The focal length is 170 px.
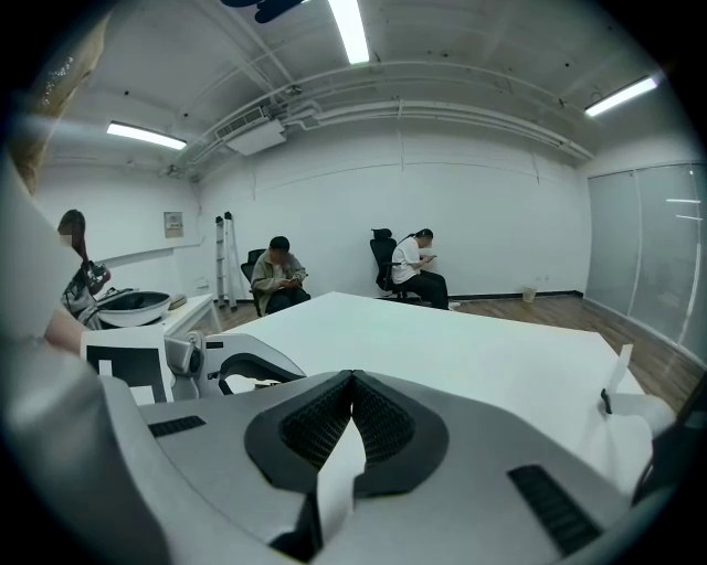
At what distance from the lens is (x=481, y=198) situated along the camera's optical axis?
6.498 ft

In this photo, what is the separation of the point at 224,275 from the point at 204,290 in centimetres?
86.7

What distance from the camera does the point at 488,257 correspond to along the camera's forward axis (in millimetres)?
2183

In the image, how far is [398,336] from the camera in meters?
0.40

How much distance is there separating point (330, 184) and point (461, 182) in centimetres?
194.2

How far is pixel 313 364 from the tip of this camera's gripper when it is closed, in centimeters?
24.3

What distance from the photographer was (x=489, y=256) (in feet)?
7.14

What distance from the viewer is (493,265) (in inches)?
86.58

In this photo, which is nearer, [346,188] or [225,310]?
[346,188]

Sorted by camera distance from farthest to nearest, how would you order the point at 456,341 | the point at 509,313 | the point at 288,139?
the point at 288,139 → the point at 509,313 → the point at 456,341

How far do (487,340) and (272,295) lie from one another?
162.7 centimetres

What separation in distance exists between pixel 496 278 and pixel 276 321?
10.170 ft

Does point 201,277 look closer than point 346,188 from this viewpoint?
No

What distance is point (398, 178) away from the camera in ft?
6.93

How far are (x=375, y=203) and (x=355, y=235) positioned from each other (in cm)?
55.1

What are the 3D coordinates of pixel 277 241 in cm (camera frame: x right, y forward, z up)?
(-71.4, 144.5, 42.6)

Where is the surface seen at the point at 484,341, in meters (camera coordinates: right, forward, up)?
(0.297, 0.317, -0.126)

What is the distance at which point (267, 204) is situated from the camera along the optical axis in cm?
245.6

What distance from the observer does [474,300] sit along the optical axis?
238.6 cm

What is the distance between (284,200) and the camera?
7.887ft

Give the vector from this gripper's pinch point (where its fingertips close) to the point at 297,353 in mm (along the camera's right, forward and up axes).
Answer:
(-120, 242, -96)

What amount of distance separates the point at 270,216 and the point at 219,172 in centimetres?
171.9

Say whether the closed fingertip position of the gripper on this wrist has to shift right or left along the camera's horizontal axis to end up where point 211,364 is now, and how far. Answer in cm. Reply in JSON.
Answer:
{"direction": "left", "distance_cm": 12.1}

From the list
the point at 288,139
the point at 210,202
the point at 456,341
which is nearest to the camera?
the point at 456,341

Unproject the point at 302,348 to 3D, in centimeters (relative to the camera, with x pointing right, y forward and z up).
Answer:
(-12.2, 36.7, -14.3)

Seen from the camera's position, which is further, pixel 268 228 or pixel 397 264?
pixel 268 228

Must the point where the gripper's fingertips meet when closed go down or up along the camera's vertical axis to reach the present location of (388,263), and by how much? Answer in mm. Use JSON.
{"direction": "up", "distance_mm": 334}
